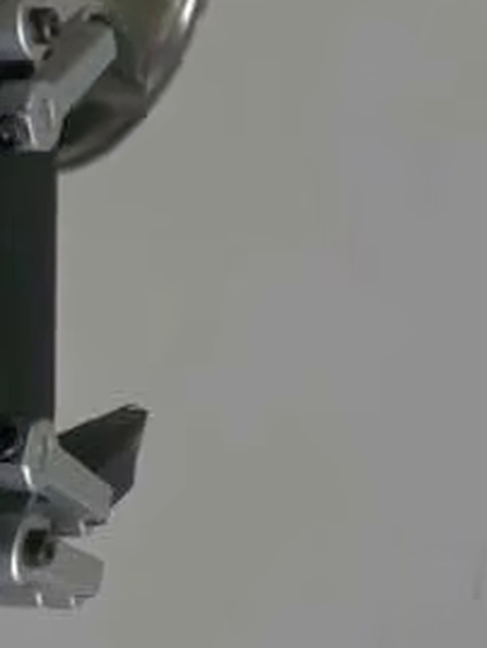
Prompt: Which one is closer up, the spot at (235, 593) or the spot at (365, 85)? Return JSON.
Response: {"answer": "spot at (235, 593)"}

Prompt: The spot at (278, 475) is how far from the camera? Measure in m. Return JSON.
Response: {"answer_m": 0.504}

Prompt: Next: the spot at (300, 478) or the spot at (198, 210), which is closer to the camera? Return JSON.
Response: {"answer": "spot at (300, 478)"}

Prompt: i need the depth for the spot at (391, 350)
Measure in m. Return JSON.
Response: {"answer_m": 0.545}

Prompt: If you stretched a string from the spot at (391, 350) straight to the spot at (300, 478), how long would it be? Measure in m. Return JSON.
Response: {"answer_m": 0.110}

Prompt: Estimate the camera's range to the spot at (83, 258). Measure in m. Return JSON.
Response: {"answer_m": 0.590}

